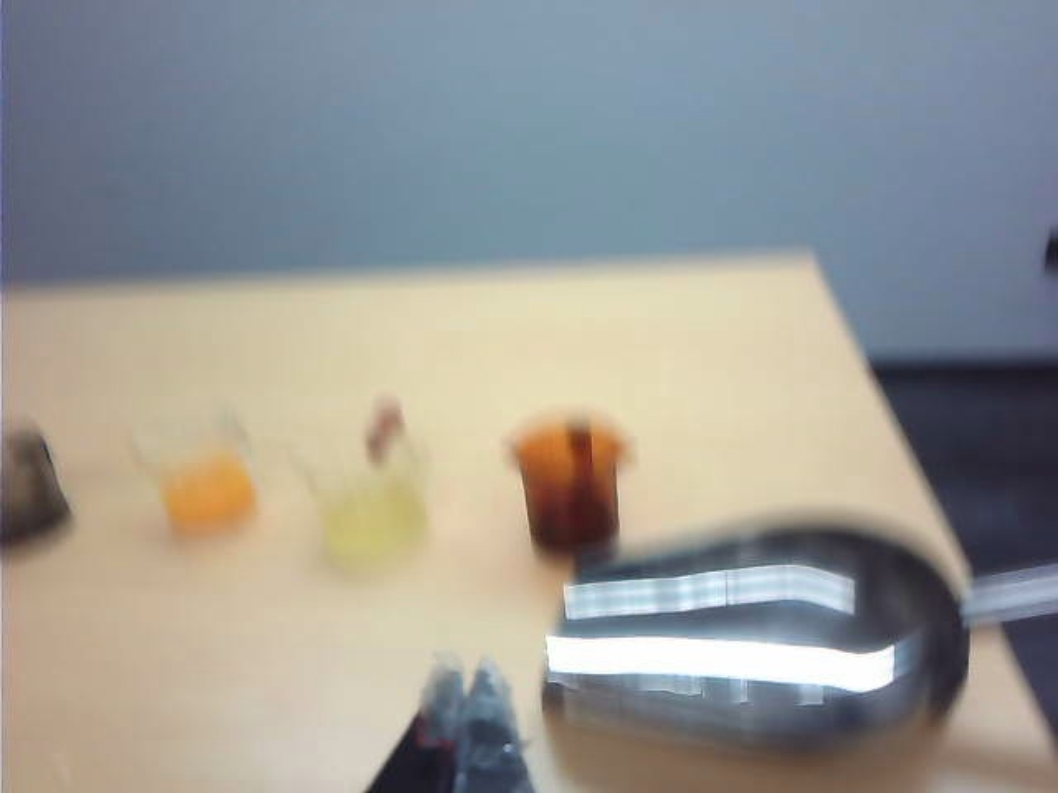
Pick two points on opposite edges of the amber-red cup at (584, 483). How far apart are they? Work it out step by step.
Physical span ~ 5.4 cm
Opposite edges: (525, 496), (618, 476)
Span in the image = sqrt((618 - 525)**2 + (496 - 476)**2) = 95 px
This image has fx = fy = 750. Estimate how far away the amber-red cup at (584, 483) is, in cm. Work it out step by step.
Distance from the camera = focal length * physical span / span in the image = 750 * 5.4 / 95 = 42.6 cm
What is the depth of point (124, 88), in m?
1.60
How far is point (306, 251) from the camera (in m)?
1.76
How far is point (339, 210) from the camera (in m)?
1.70
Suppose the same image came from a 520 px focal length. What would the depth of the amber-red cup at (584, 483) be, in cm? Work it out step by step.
Distance from the camera = focal length * physical span / span in the image = 520 * 5.4 / 95 = 29.6 cm
